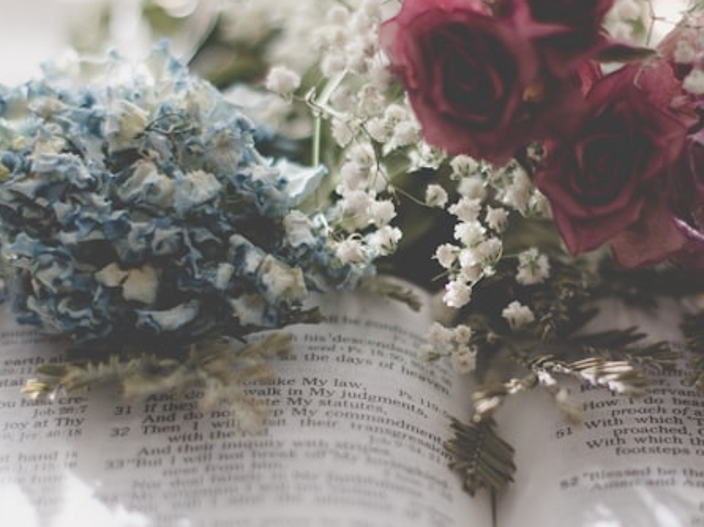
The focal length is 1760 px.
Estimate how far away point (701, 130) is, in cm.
35.0
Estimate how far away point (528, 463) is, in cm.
36.0
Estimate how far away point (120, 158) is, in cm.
35.6
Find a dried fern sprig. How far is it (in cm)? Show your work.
Pixel: (174, 376)
Endpoints: (22, 385), (288, 354)
Apparent size = sqrt((288 - 22)**2 + (385 - 354)**2) = 268 px
Real size ~ 5.4 cm
Depth = focal length * real size / apparent size = 1760 * 5.4 / 268 = 35.5 cm
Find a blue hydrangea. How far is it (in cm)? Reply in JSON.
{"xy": [125, 207], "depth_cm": 35.1}
